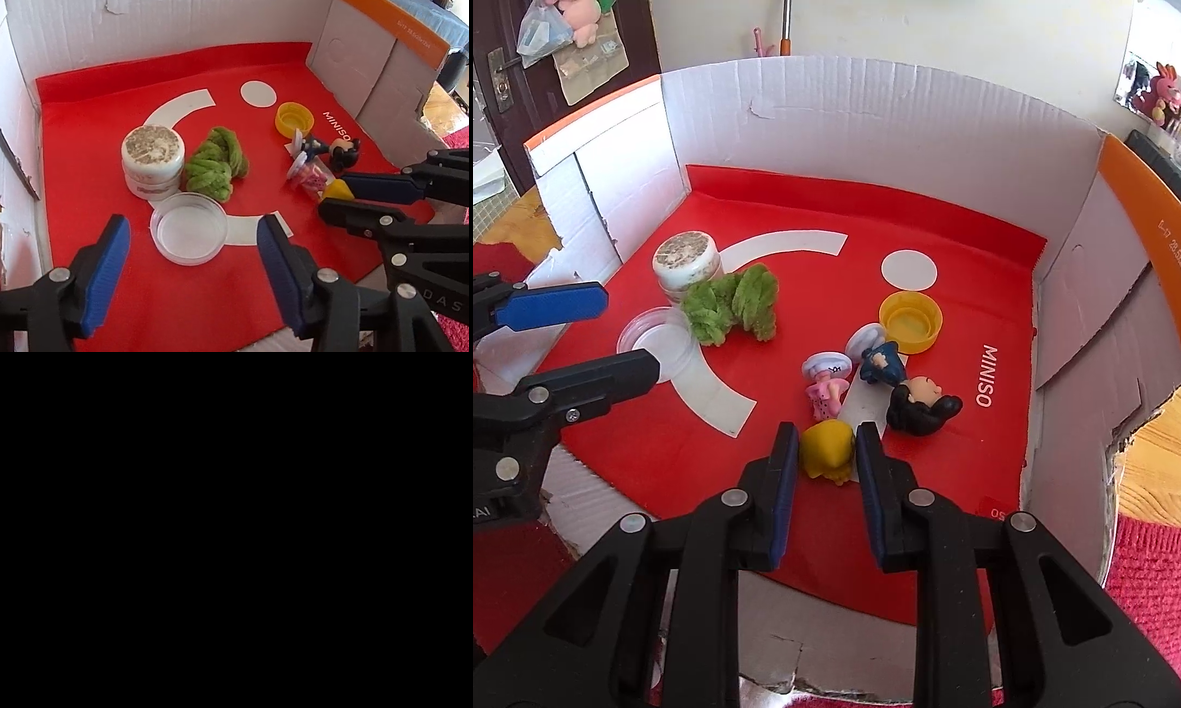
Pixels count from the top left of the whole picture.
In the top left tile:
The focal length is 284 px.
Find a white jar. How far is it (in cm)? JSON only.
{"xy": [152, 162], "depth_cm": 14.5}
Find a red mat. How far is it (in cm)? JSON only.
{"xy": [100, 123], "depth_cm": 19.9}
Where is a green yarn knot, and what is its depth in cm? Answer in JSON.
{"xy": [213, 165], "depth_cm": 15.5}
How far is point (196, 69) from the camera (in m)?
0.236
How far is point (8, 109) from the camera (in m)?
0.135
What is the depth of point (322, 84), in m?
0.257
